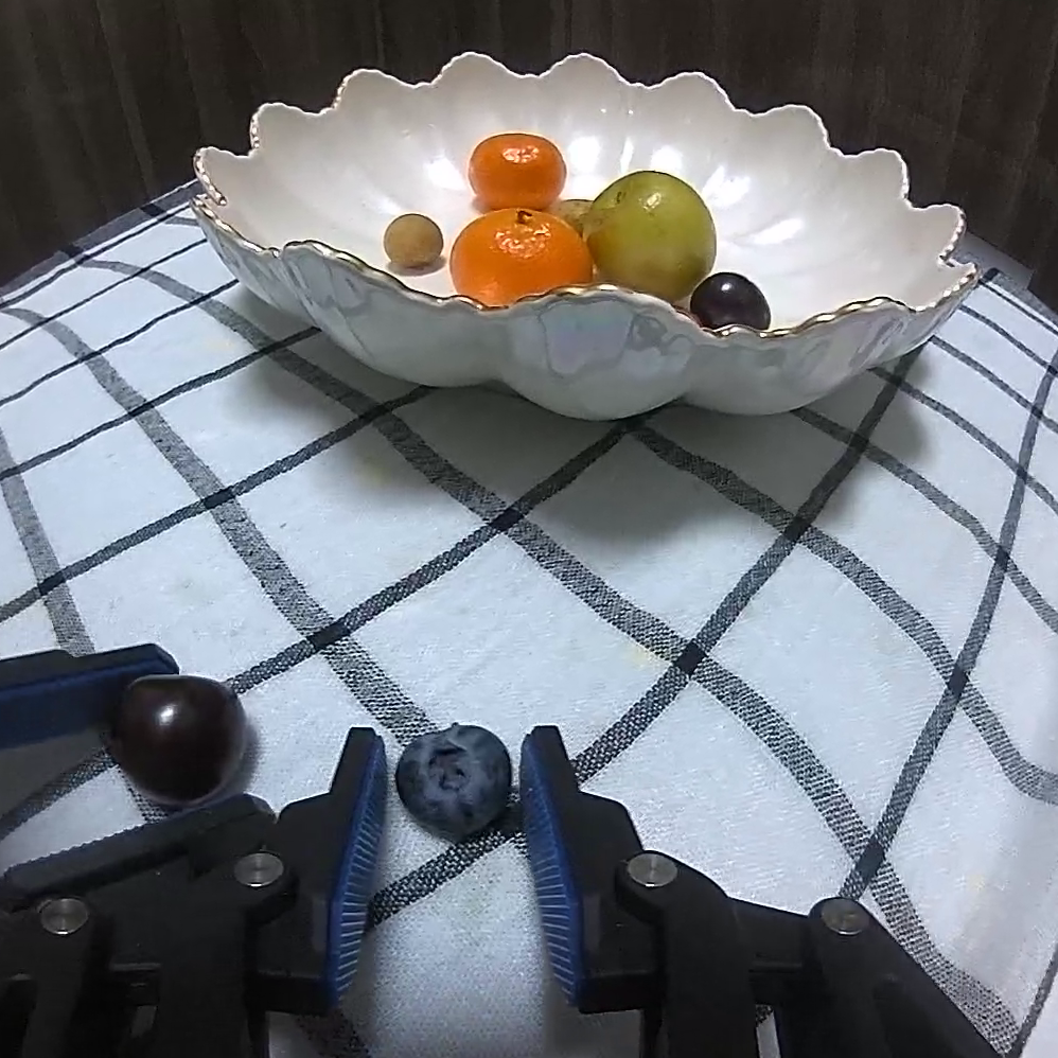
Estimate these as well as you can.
From this photo, how wide is the blueberry near (451,775), in centimeters? 2.1
What's the 3D distance the checked cloth near (904,646) to the blueberry near (451,775), in centimeters? 11.4
As seen in the photo, which lies farther from the camera: the green apple or the blueberry near (451,775)? green apple
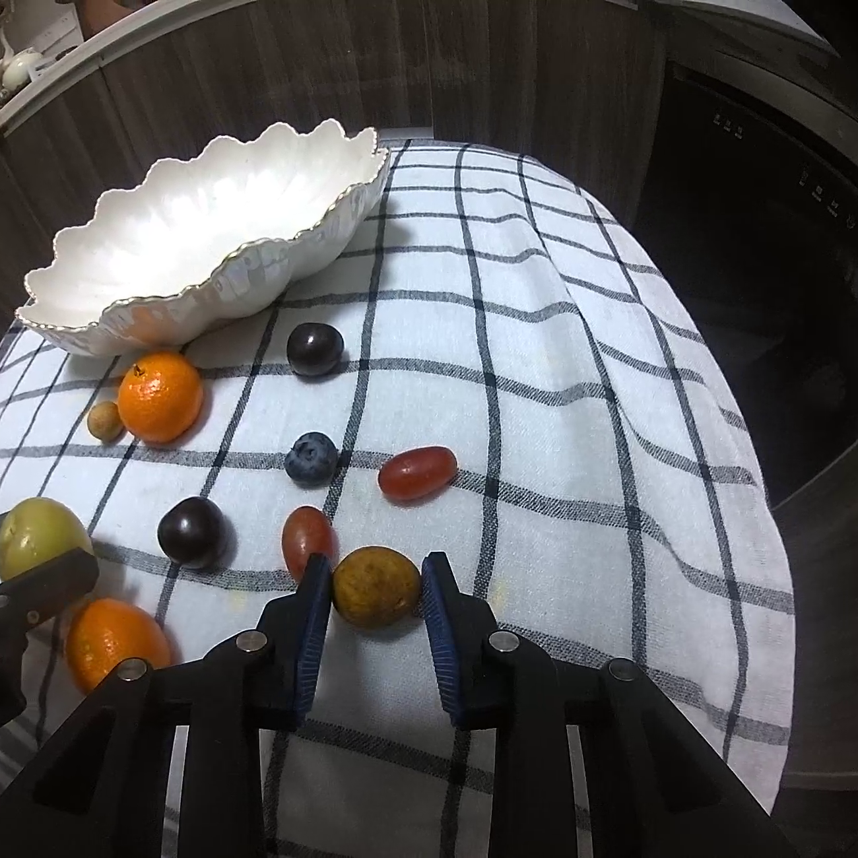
What's the 3D distance the blueberry near (313,457) to the green apple near (41,528), in centimeters? 12.0
As seen in the photo, which lies farther from the camera: the blue-and-white checked cloth or the blueberry near (313,457)? blue-and-white checked cloth
